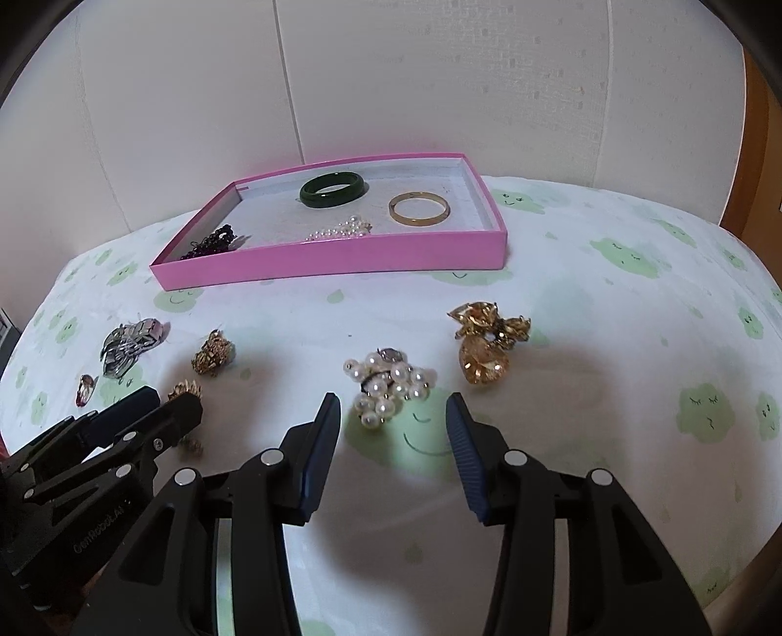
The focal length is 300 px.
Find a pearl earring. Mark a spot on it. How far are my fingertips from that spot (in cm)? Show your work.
Where the fingertips would meet: pixel (392, 411), depth ≈ 12.9 cm
Pearl earring: pixel (386, 378), depth ≈ 13.8 cm
Ahead = object depth - fingertip depth = 13.8 - 12.9 = 0.9 cm
Right of the fingertips ≈ -0.3 cm
Down from the fingertips ≈ -1.3 cm
Total distance = √(ahead² + right² + down²) = √(0.9² + (-0.3)² + (-1.3)²) = 1.6 cm
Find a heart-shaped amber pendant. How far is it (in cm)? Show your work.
Location: (484, 363)
Opposite edges: (459, 349), (502, 376)
Apparent size = √((502 - 459)² + (376 - 349)²) = 51 px
Actual size ≈ 2.6 cm
Depth = focal length · actual size / apparent size = 300 · 2.6 / 51 = 15.3 cm
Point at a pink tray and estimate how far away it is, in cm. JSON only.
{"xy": [470, 239], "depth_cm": 17.9}
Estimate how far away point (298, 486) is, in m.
0.06
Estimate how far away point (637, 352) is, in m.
0.14
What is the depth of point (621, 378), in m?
0.13
